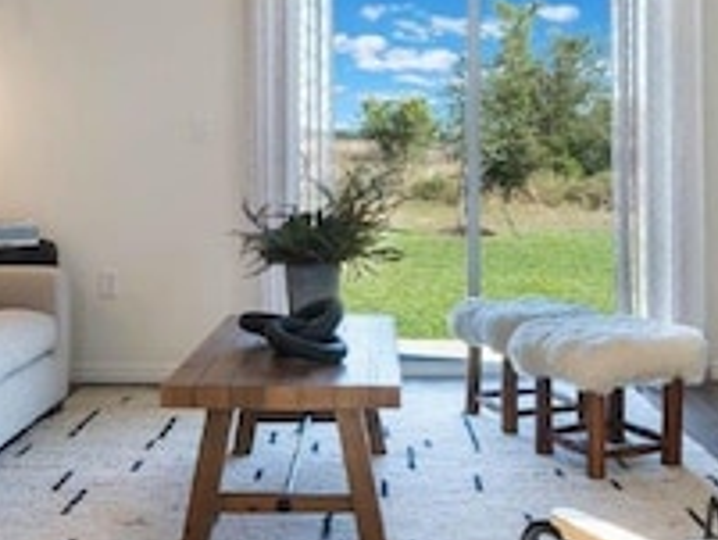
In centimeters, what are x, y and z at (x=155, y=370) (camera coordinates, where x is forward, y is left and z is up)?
(524, 96, -47)

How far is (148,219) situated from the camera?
17.0ft

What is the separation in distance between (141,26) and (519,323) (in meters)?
2.37

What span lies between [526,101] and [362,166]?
0.85m

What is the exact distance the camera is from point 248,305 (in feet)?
17.0

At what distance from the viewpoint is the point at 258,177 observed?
5.03m

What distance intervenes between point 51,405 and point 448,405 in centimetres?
164

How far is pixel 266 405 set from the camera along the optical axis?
110 inches

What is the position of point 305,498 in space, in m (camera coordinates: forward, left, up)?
(3.03, 0.14, -0.62)

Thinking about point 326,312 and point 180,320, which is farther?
point 180,320

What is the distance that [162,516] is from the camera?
327 centimetres

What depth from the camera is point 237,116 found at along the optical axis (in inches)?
201

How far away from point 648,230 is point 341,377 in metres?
2.53

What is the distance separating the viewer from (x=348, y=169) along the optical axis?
518 centimetres

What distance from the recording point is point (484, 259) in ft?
17.5

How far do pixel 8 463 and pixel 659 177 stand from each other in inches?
120

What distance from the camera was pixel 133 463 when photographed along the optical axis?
384 centimetres

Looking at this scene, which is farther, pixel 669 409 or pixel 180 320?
pixel 180 320

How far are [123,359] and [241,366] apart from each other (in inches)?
90.9

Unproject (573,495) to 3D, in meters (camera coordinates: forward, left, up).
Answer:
(3.44, -0.67, -0.69)
